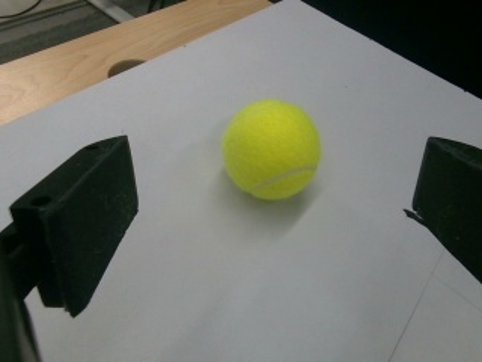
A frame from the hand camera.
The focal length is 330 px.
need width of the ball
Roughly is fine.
62mm
